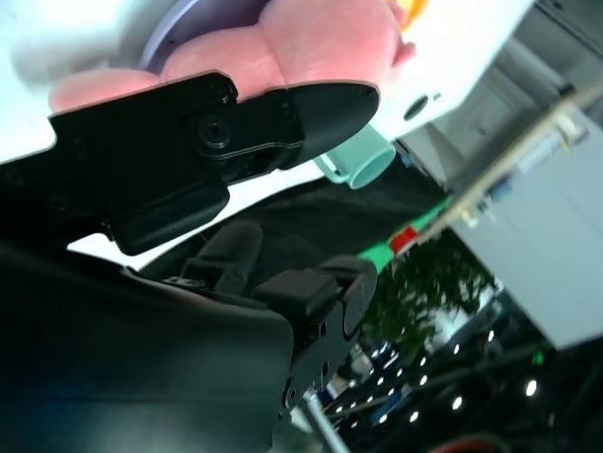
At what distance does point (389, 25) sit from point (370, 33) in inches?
0.71

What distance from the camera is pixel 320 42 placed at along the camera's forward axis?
9.73 inches

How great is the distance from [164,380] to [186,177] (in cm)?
3.7

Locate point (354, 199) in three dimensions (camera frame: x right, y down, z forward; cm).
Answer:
(14.3, -7.1, 104.6)

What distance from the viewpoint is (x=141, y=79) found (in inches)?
9.74

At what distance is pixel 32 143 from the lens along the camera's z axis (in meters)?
0.28

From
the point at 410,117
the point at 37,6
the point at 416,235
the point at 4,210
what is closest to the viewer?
the point at 4,210

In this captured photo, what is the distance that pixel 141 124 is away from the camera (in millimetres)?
73

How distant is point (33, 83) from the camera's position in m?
0.25

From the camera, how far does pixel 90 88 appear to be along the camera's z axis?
0.768 feet

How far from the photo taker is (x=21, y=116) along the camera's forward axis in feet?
0.86

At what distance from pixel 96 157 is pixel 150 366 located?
0.04 meters

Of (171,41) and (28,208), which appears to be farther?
(171,41)

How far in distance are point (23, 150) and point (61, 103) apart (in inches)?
3.05

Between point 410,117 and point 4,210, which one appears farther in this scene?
point 410,117

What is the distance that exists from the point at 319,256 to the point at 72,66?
2.394ft

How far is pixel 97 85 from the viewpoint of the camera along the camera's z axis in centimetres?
23.6

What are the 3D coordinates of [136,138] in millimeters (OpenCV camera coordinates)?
(-31, -16, 72)

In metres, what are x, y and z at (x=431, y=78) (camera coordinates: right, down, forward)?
(0.210, -0.239, 0.625)

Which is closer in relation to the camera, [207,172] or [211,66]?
[207,172]

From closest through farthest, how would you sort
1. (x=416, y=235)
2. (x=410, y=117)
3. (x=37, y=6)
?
(x=37, y=6) < (x=410, y=117) < (x=416, y=235)

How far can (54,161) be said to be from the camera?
6.5 cm
